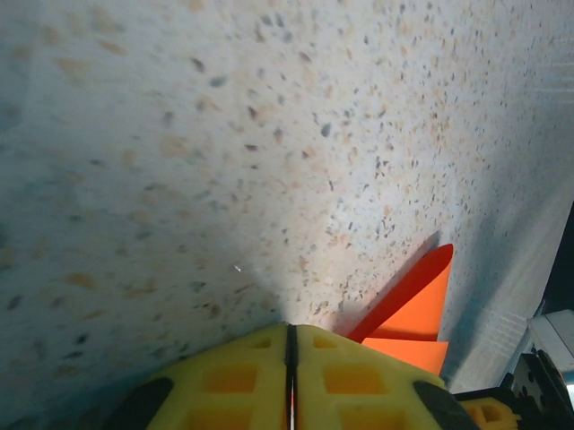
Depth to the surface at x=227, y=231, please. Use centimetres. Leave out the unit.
7.1
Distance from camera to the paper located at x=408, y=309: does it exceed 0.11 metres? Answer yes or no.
Yes.
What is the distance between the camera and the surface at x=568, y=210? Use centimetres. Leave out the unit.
52.0
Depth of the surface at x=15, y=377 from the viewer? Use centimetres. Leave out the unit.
5.1
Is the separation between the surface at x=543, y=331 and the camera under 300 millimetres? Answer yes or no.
Yes.
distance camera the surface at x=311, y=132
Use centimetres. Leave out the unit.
8.0
